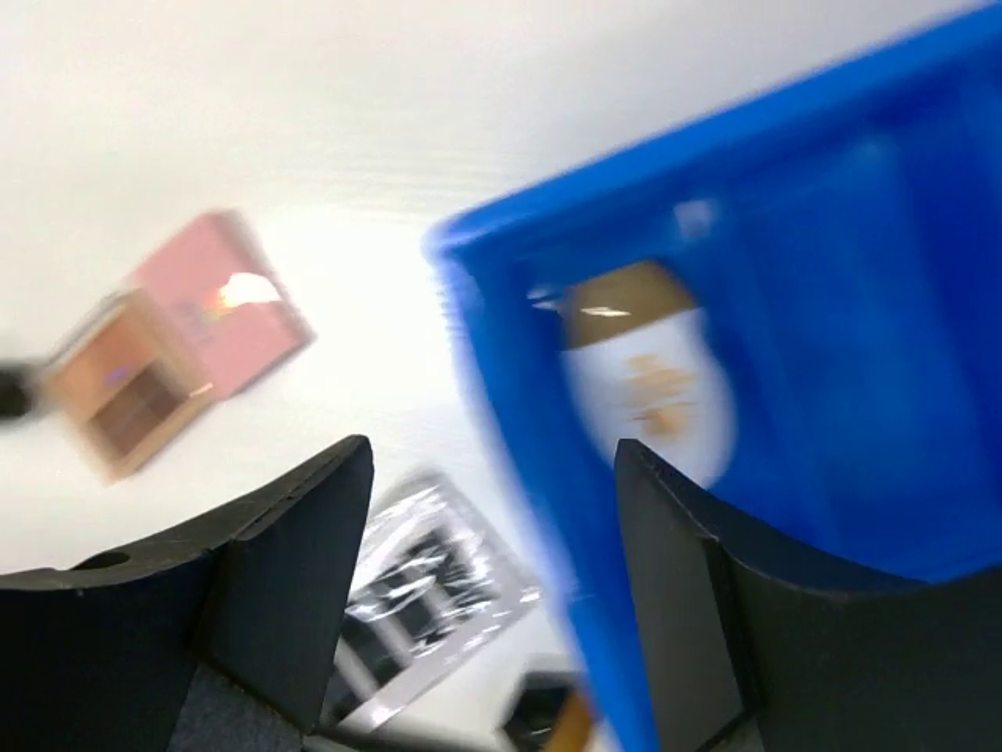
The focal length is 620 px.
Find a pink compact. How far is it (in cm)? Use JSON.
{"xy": [207, 282], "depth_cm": 28.2}
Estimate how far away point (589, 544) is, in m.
0.217
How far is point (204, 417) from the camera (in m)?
0.298
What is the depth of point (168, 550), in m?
0.078
